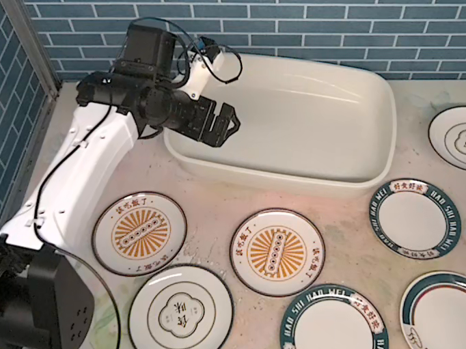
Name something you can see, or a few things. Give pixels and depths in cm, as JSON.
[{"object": "large plate green lettered rim", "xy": [335, 340], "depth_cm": 84.3}, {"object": "white plate black clover outline", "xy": [180, 317], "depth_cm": 86.8}]
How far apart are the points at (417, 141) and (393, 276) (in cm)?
34.4
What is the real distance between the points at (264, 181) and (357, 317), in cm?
29.4
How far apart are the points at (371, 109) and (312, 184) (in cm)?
31.2
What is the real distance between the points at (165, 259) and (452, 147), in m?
0.61
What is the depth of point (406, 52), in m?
1.21
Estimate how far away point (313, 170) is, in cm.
106.7
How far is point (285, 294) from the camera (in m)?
0.89
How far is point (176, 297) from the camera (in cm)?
89.3
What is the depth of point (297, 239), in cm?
96.2
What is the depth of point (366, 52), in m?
1.21
